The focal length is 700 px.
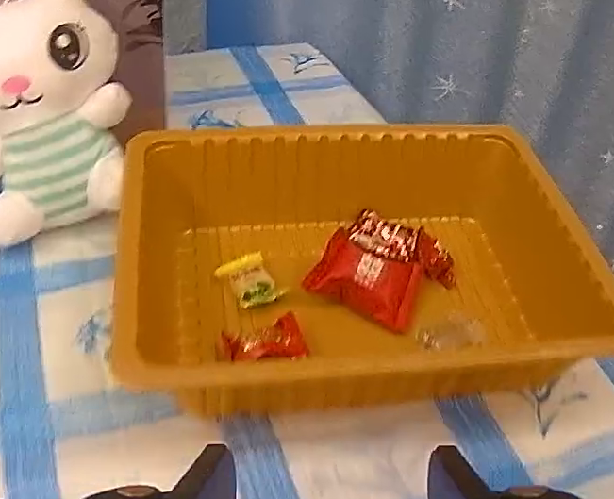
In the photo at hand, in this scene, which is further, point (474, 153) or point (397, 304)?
point (474, 153)

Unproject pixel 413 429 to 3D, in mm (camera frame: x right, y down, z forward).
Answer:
(58, 99, 375)

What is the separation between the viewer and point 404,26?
732mm

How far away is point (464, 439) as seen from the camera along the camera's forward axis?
372mm

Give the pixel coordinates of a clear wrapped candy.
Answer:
(451,335)

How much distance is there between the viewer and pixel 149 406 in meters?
0.37

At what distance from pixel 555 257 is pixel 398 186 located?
127mm

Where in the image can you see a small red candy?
[264,342]

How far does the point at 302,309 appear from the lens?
1.423 ft

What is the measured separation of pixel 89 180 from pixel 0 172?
65 mm

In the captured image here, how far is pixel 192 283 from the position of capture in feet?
1.46

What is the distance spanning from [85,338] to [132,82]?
0.695ft

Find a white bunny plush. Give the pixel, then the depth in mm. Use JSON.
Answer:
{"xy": [35, 97], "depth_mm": 418}

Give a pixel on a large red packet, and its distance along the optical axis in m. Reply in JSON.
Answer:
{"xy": [372, 274], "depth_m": 0.420}

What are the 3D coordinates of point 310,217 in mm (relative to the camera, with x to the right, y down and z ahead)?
(2, -23, 495)

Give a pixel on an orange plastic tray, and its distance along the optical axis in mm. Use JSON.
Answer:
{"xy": [589, 257], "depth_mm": 392}

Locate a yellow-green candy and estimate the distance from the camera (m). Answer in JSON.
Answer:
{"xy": [249, 278], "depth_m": 0.433}

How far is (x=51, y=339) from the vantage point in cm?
40.2

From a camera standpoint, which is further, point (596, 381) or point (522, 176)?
point (522, 176)

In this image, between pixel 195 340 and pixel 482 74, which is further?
pixel 482 74

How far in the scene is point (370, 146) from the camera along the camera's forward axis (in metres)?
0.48

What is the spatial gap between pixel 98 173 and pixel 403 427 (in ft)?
0.82

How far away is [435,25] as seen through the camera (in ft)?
2.46
